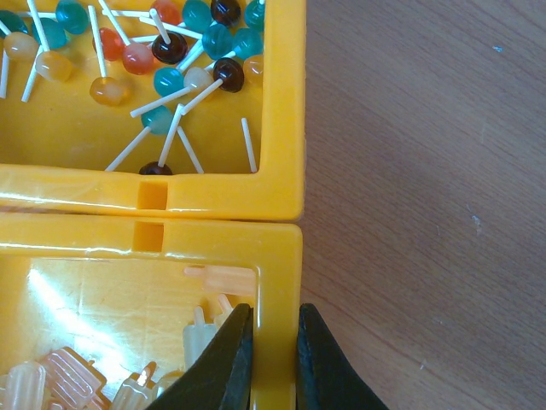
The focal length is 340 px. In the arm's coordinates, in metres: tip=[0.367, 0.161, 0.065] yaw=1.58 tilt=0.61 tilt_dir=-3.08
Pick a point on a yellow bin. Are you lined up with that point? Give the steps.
Yellow bin: pixel (60, 137)
Where the gripper would land if lowered straight down: (277, 323)
Error right in the image: about -0.107 m
Error up in the image: about 0.075 m
Image right, in the arm's axes = (cos(yaw), sin(yaw)) = (cos(1.58), sin(1.58)) = (-0.009, 1.000)
Image up, in the arm's axes = (-sin(yaw), cos(yaw)) = (-1.000, -0.009)
Move = error right * image right + error up * image up = -0.107 * (-0.009, 1.000) + 0.075 * (-1.000, -0.009) = (-0.074, -0.108) m
Target = tip + move = (0.367, 0.161) + (-0.074, -0.108) = (0.293, 0.053) m
Length of the move = sqrt((-0.074)^2 + (-0.108)^2) = 0.131 m
Lined up (within 0.02 m)? 0.131 >= 0.02, so no
